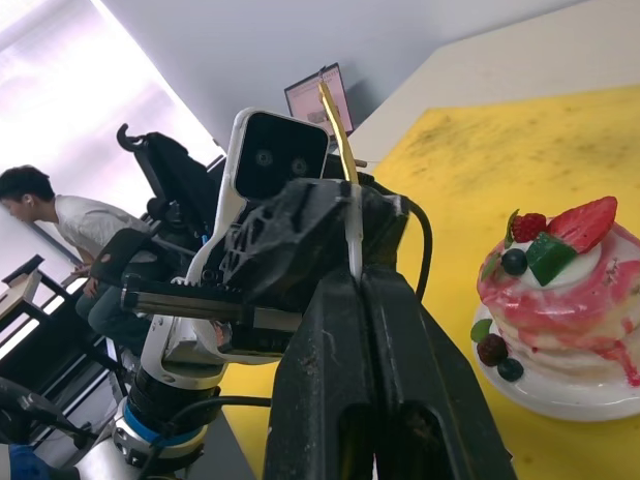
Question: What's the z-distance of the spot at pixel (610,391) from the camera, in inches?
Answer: That's 8.1 inches.

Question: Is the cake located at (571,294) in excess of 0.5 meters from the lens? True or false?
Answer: False.

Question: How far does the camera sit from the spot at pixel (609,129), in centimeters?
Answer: Roughly 36.3 centimeters.

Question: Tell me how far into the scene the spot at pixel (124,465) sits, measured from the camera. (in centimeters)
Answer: That's 29.4 centimeters.

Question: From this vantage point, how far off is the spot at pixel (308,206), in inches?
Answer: The spot at pixel (308,206) sits about 4.2 inches away.

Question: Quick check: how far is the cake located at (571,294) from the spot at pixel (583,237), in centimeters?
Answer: 2.9 centimeters

